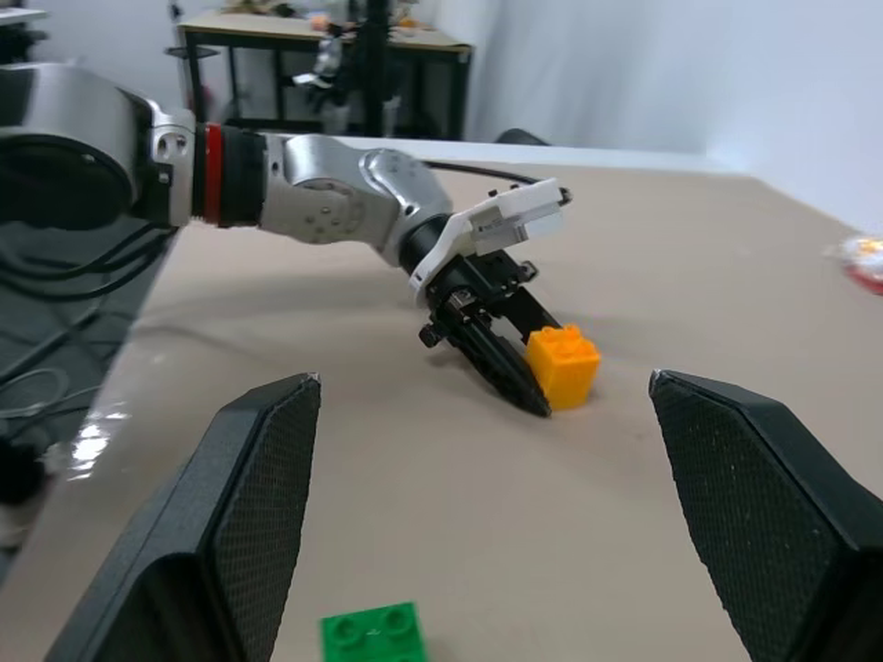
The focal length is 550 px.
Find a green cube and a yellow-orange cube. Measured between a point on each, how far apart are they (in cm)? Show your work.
Green cube: pixel (375, 635), depth ~ 18.0 cm
Yellow-orange cube: pixel (562, 359), depth ~ 32.4 cm
Difference in the image plane ~ 12.7 cm
Depth difference = 32.4 - 18.0 = 14.4 cm
Straight-line distance = sqrt(difference in the image plane**2 + depth difference**2) = sqrt(12.7**2 + 14.4**2) = 19.2 cm
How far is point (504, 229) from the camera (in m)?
0.33
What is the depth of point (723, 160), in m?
0.93
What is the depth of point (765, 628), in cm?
6.9
